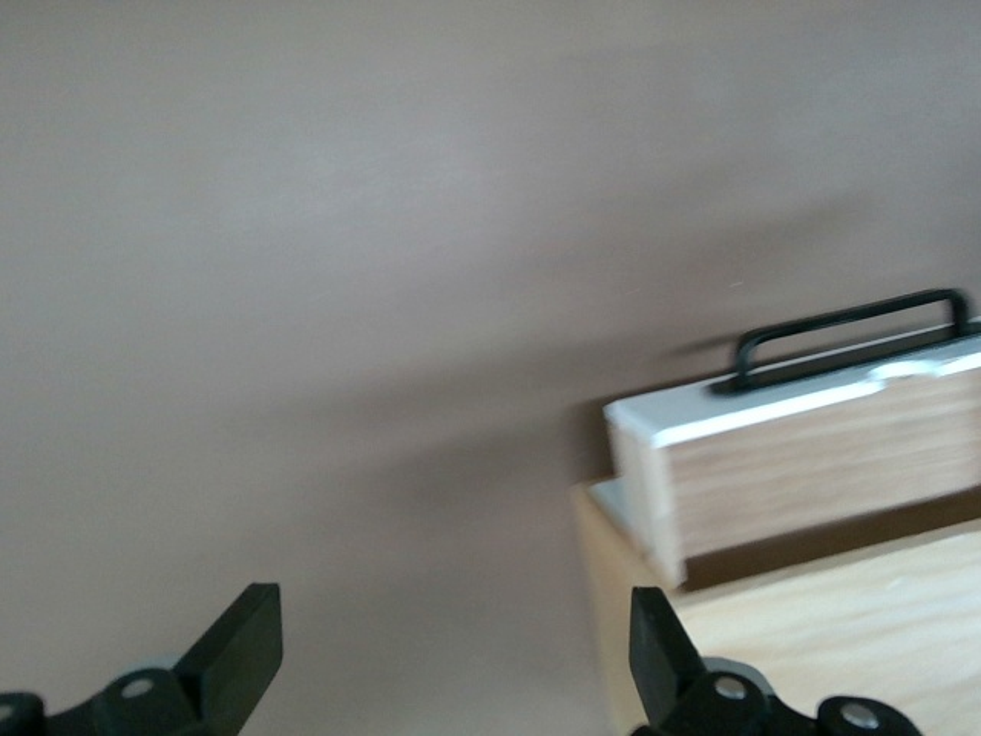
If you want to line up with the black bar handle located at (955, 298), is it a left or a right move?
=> right
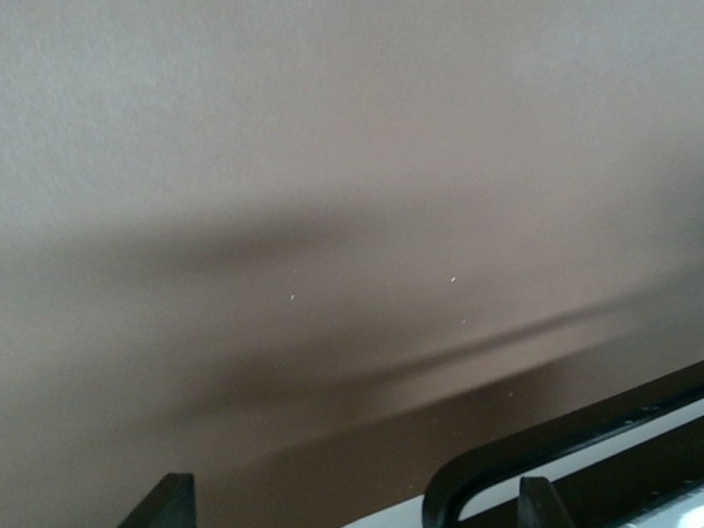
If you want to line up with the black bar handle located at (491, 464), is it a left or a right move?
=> right
